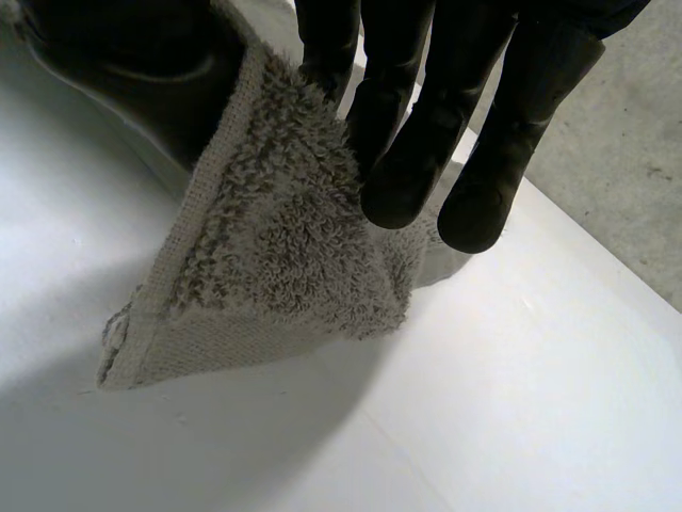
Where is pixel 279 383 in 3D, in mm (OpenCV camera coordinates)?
(-19, 43, 139)

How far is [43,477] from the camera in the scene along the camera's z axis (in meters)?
0.092

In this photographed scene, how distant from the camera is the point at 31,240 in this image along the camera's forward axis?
124 mm

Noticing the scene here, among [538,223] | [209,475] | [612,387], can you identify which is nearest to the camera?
[209,475]

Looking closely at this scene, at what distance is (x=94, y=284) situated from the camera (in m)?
0.127

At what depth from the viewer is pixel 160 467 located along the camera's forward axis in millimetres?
105

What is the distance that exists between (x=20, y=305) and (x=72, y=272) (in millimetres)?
17

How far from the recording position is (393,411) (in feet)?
0.522

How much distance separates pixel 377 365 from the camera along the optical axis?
0.170 metres

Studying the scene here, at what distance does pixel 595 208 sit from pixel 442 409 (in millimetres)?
513

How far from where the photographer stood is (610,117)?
530mm

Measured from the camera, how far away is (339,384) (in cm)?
15.2

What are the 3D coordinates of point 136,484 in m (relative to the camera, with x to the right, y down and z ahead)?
(-0.048, 0.056, 0.100)

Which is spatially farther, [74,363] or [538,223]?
[538,223]

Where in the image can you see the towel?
(278, 257)

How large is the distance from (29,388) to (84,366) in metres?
0.013

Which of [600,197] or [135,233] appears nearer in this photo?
[135,233]

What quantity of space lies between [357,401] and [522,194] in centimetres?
46.3
